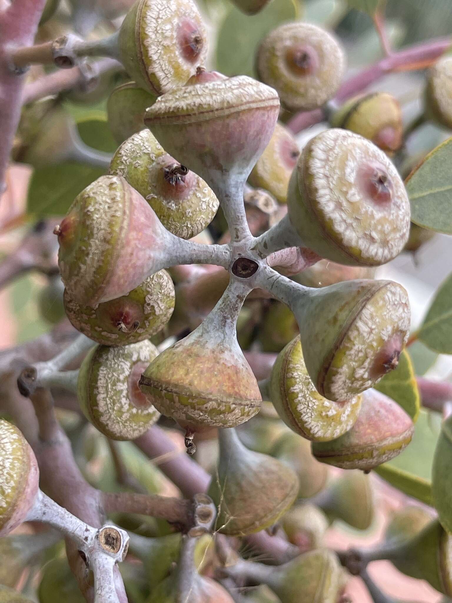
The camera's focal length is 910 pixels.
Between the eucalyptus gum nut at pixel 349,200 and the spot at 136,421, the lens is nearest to the eucalyptus gum nut at pixel 349,200.
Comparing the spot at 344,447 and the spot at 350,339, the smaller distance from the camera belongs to the spot at 350,339.
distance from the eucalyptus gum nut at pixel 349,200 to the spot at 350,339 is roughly 0.018 meters
